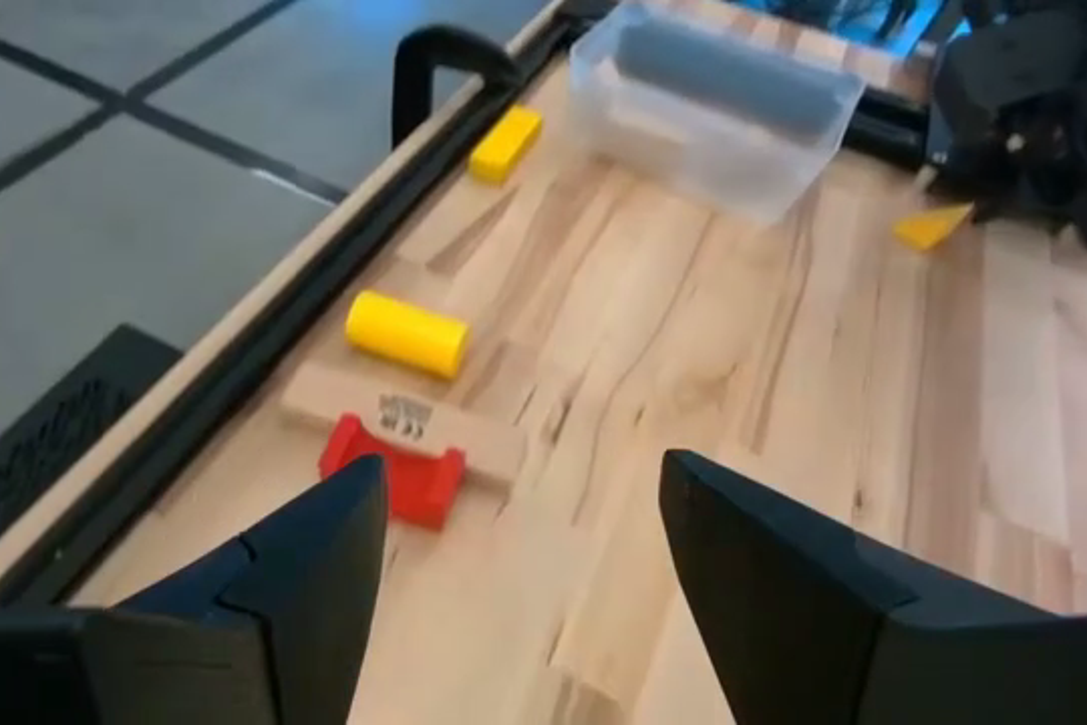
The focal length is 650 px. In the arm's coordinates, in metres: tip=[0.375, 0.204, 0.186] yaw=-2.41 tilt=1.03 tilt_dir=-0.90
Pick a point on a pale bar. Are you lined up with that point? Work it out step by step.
Pale bar: at (399, 419)
Spot straight below the gripper: (448, 721)
Error right in the image ~ -0.027 m
Error up in the image ~ 0.128 m
Image right, in the arm's axes = (cos(yaw), sin(yaw)) = (cos(-2.41), sin(-2.41)) = (-0.744, -0.668)
Image up, in the arm's axes = (-sin(yaw), cos(yaw)) = (0.668, -0.744)
Move = error right * image right + error up * image up = -0.027 * (-0.744, -0.668) + 0.128 * (0.668, -0.744) = (0.106, -0.077) m
Target = tip + move = (0.375, 0.204) + (0.106, -0.077) = (0.481, 0.127) m
Distance to move = sqrt(0.106**2 + (-0.077)**2) = 0.131 m
Lined up (within 0.02 m)? 0.131 >= 0.02, so no
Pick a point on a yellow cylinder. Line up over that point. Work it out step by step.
Yellow cylinder: at (405, 335)
Spot straight below the gripper: (448, 721)
Error right in the image ~ -0.027 m
Error up in the image ~ 0.175 m
Image right, in the arm's axes = (cos(yaw), sin(yaw)) = (cos(-2.41), sin(-2.41)) = (-0.744, -0.668)
Image up, in the arm's axes = (-sin(yaw), cos(yaw)) = (0.668, -0.744)
Move = error right * image right + error up * image up = -0.027 * (-0.744, -0.668) + 0.175 * (0.668, -0.744) = (0.137, -0.112) m
Target = tip + move = (0.375, 0.204) + (0.137, -0.112) = (0.512, 0.092) m
Distance to move = sqrt(0.137**2 + (-0.112)**2) = 0.177 m
Lined up to begin with (within 0.02 m)? 0.177 >= 0.02, so no
